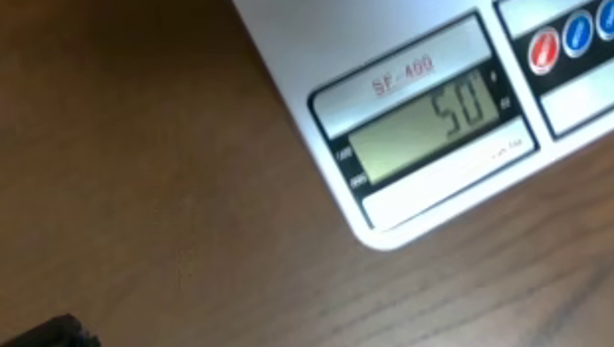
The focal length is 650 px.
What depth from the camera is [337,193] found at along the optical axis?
222 mm

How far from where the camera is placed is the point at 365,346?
241 millimetres

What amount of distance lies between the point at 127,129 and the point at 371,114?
88mm

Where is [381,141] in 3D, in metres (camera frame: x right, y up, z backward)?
(0.026, 0.011, -0.220)

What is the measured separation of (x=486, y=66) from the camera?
218 millimetres

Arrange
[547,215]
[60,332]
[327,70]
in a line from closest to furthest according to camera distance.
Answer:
[60,332], [327,70], [547,215]

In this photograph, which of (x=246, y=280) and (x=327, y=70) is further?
(x=246, y=280)

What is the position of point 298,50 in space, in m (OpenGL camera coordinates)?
(-0.002, 0.041, -0.216)

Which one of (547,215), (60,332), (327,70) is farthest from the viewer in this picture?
(547,215)

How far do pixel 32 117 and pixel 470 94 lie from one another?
0.505 feet

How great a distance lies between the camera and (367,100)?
0.22m

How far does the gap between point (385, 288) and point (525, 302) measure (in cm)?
5.5

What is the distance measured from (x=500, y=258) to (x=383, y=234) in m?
0.05

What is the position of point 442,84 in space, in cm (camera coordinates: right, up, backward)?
(4.7, 3.1, -21.8)

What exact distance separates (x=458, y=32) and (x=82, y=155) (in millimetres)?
139

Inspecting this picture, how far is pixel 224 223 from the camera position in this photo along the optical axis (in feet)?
0.79

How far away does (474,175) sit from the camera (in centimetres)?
22.3

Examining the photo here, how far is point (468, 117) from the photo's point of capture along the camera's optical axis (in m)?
0.22

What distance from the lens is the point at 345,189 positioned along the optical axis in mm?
222

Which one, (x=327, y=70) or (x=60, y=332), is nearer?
(x=60, y=332)

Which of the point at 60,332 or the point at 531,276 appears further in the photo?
the point at 531,276

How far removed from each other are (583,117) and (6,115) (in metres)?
0.20

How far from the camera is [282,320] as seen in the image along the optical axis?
0.792ft
